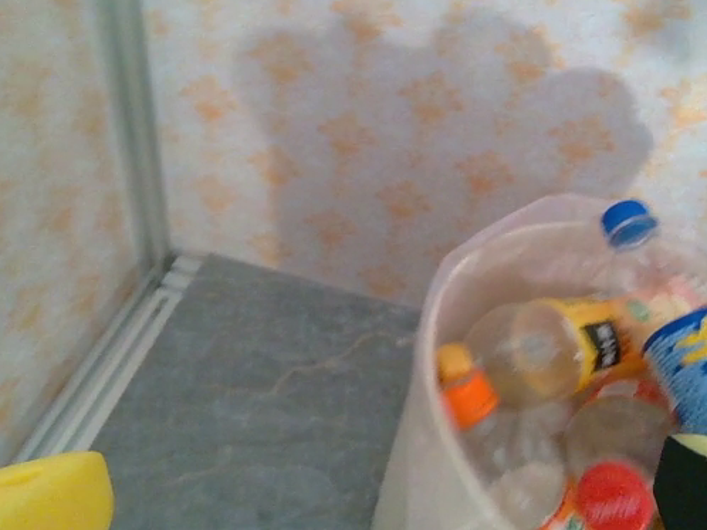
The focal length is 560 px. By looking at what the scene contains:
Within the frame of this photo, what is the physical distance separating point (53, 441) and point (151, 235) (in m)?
0.250

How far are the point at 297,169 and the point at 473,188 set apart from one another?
0.614 ft

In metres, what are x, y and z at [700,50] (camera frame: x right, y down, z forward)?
(0.273, -0.168, 0.423)

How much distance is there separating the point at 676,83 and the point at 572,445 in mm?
319

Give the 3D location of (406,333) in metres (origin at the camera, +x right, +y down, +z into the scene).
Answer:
(0.065, 0.083, 0.679)

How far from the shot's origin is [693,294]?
1.197 feet

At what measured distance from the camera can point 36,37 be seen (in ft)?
1.407

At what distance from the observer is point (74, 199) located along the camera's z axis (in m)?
0.542

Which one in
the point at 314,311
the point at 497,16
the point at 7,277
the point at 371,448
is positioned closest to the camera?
the point at 497,16

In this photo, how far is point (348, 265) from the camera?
0.681 metres

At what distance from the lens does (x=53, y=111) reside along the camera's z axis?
474 mm

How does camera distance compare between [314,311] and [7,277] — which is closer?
[7,277]

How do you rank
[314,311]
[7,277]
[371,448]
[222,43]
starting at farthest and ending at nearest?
[314,311]
[371,448]
[222,43]
[7,277]

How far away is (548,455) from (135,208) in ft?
1.701

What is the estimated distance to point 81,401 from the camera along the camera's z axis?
578 millimetres

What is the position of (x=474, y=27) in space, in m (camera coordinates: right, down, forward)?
(0.100, -0.196, 0.454)

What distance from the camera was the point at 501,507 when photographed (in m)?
0.271

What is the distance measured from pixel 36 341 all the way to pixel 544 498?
48.9 centimetres

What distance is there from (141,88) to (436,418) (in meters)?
0.453

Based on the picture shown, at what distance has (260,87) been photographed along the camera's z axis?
54.1 centimetres

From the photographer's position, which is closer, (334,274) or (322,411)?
(322,411)

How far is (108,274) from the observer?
64.8 centimetres

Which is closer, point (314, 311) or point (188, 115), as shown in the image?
point (188, 115)
